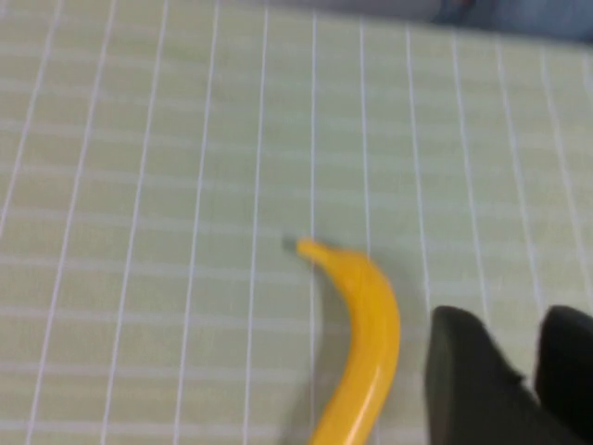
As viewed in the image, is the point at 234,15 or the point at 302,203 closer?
the point at 302,203

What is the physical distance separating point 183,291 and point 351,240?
0.14 meters

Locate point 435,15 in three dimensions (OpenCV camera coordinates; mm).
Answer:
(155, -239, 616)

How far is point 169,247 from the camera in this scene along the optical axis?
446mm

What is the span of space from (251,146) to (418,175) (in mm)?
151

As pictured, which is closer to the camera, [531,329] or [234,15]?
[531,329]

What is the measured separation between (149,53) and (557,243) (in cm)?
40.3

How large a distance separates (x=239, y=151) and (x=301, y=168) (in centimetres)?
5.6

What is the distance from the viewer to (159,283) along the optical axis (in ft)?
1.43

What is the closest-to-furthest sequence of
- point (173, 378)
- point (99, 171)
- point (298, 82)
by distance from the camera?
point (173, 378) → point (99, 171) → point (298, 82)

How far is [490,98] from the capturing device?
0.55m

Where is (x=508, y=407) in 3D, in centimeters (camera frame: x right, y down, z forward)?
(2.7, 2.2, 7.1)

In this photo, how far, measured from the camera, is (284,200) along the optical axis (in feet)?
1.56

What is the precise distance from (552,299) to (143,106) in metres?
0.39

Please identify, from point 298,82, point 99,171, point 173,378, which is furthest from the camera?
point 298,82

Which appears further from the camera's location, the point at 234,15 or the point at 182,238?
the point at 234,15

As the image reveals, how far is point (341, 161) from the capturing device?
0.50 metres

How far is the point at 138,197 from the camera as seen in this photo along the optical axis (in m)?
0.46

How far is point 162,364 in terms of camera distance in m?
0.41

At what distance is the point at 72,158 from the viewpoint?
1.525 feet

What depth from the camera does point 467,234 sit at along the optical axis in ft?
1.60

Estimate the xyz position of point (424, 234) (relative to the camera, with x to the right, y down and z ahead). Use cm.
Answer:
(11.3, -0.1, 48.2)

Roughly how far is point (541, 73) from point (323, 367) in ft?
1.25
